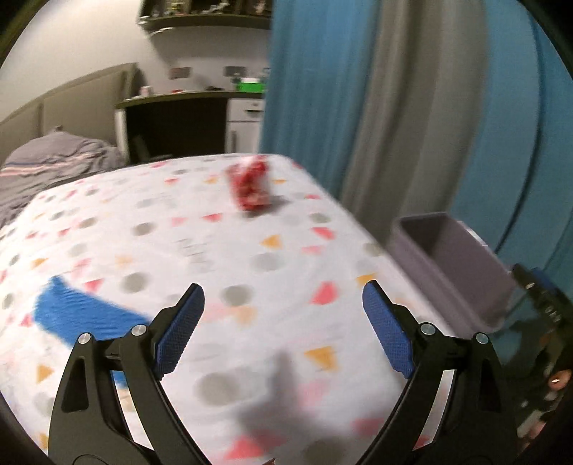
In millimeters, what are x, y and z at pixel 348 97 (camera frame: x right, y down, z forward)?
(169, -339, 478)

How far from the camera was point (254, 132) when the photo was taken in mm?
1247

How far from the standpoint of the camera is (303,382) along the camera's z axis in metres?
0.145

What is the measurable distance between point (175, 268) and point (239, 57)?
5.943 ft

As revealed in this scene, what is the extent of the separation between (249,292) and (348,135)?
18.93 inches

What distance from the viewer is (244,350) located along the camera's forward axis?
0.163 metres

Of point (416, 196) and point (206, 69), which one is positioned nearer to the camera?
point (416, 196)

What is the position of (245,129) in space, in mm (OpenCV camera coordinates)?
(-234, -599, 1221)

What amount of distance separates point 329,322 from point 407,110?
1.469 ft

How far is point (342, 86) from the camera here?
0.492 metres

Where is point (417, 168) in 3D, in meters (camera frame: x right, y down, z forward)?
(0.285, -0.126, 0.390)

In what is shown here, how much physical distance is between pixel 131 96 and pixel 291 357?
1.755m

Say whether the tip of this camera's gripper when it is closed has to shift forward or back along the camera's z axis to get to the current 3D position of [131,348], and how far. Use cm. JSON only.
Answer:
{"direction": "back", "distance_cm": 7.6}

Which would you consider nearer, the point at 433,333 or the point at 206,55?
the point at 433,333

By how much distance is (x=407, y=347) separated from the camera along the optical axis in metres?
0.060

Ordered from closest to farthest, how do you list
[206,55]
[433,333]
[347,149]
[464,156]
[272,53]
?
[433,333], [464,156], [347,149], [272,53], [206,55]

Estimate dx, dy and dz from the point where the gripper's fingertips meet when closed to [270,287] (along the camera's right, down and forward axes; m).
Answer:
(-0.014, 0.029, 0.094)

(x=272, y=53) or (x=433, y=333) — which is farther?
(x=272, y=53)

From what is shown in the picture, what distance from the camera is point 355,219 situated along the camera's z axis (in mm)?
542

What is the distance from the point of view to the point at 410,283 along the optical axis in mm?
250

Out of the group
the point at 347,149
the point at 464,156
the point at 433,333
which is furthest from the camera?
the point at 347,149

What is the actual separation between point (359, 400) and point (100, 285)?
0.287 meters

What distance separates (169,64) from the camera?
1.156 metres

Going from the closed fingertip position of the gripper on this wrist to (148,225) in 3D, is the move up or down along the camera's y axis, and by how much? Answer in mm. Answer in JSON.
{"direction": "up", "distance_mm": 39}

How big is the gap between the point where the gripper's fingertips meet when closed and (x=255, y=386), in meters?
0.093

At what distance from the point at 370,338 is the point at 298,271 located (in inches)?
4.40

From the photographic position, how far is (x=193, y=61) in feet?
3.997
